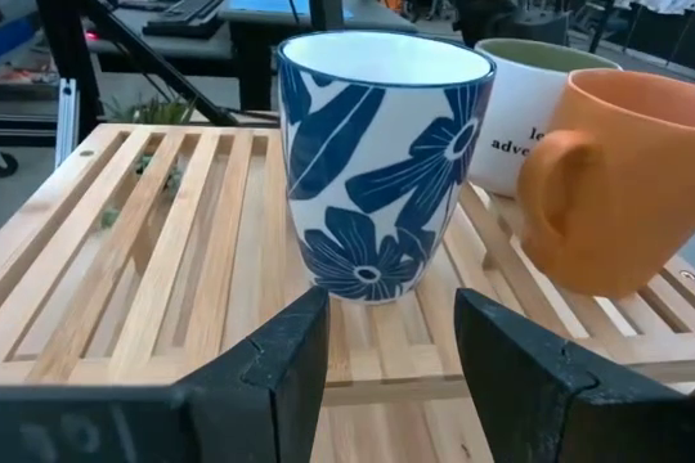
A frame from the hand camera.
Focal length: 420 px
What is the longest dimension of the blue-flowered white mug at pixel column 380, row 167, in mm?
Approx. 124 mm.

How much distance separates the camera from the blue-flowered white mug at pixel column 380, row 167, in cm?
Approx. 14.6 cm.

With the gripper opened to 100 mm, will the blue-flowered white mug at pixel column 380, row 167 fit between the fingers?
Yes.

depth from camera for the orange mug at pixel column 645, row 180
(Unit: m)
Approx. 0.177 m.

